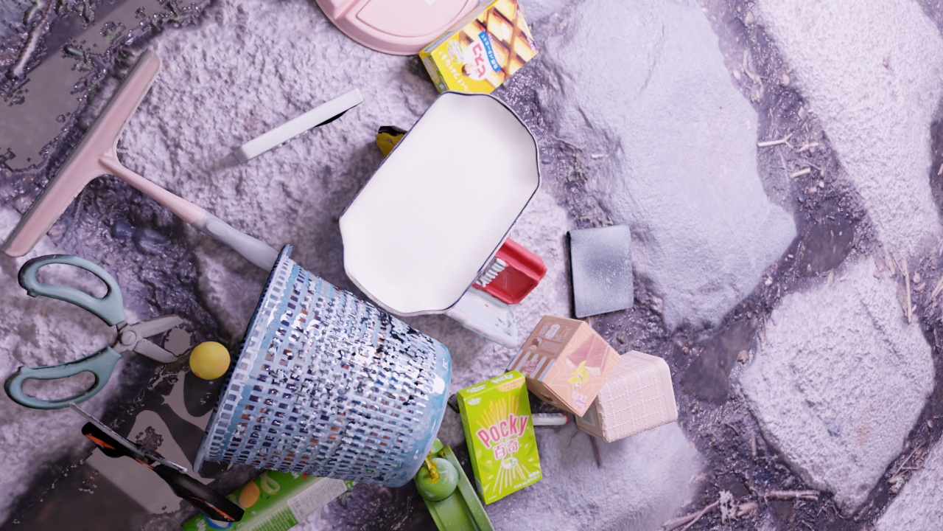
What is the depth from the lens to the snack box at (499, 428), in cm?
85.5
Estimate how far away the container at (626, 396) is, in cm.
91.1
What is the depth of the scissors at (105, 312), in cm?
67.3
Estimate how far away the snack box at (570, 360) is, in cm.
86.7
